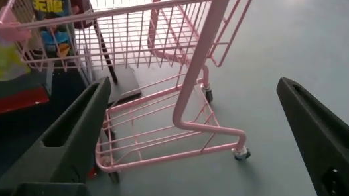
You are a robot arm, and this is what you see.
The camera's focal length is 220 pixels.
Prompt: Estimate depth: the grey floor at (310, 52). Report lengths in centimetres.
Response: 146.3 cm

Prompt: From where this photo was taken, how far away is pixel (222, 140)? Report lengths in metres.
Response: 1.031 m

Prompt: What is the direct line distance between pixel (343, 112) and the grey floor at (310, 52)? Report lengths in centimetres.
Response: 48.5 cm

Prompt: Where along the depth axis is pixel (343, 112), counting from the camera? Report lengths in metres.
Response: 1.175 m

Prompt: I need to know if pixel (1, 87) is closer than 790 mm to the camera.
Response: yes

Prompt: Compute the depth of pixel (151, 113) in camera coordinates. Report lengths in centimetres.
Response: 112.1 cm

